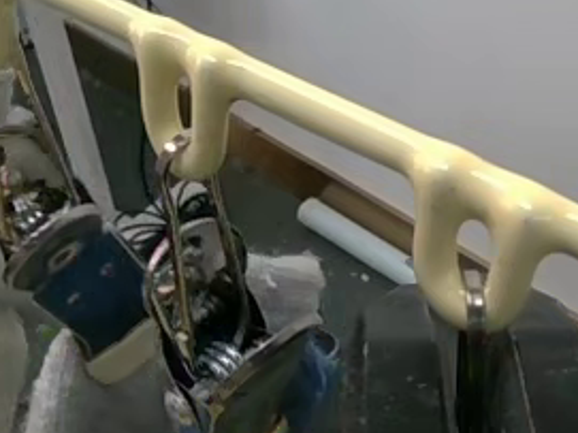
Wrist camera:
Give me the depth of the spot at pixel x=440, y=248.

8.0 cm

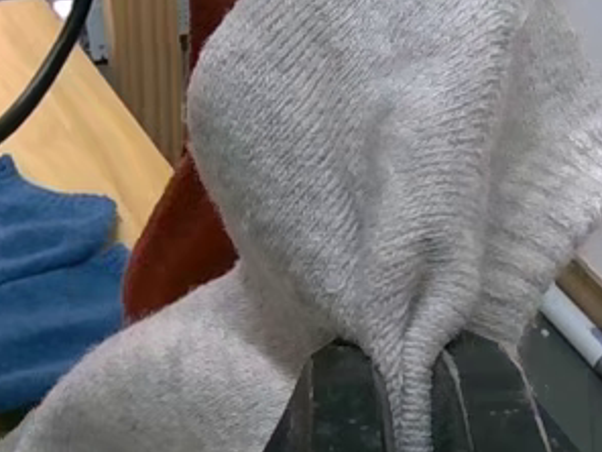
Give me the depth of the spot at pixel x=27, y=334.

32.9 cm

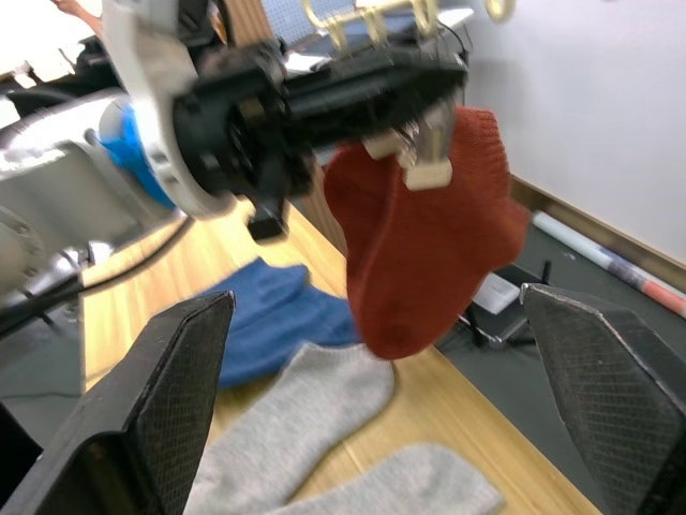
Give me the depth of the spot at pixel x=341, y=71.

16.4 cm

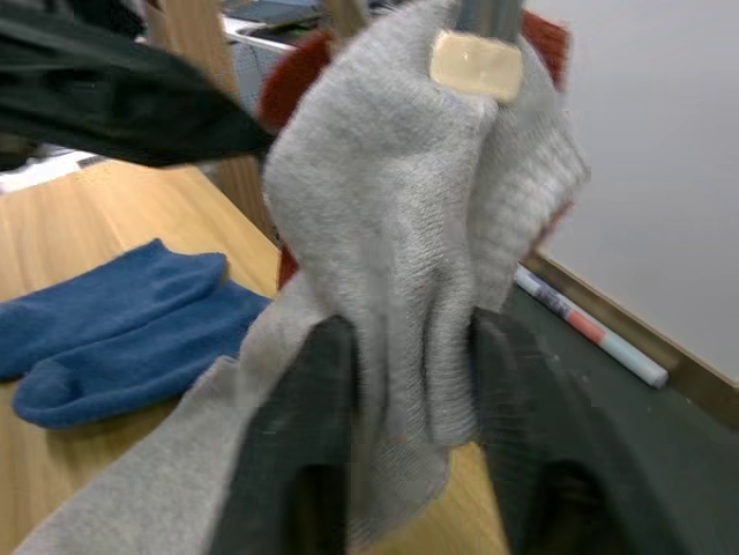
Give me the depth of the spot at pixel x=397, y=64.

9.7 cm

